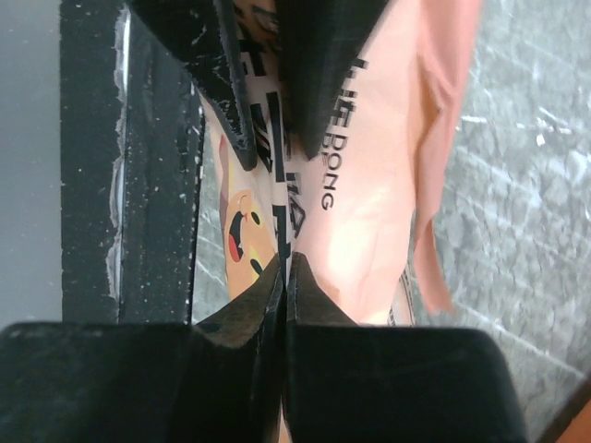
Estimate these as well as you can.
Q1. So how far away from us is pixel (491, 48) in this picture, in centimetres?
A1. Estimated at 26.1 cm.

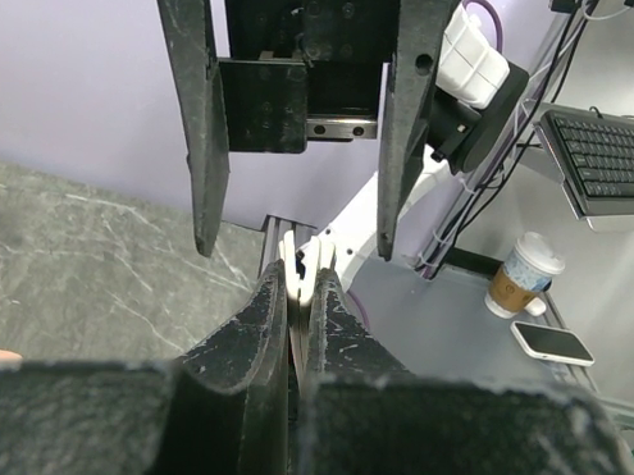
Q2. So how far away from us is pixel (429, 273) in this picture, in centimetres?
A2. Estimated at 90.8 cm.

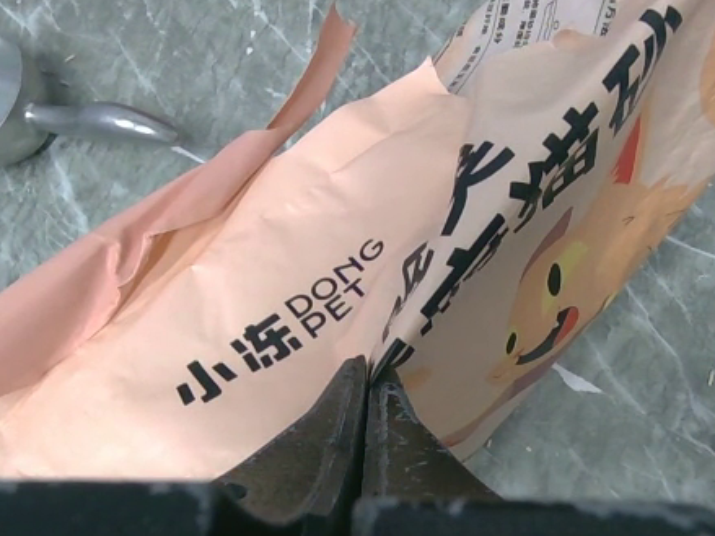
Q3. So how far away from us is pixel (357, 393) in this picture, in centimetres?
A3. Estimated at 12.0 cm.

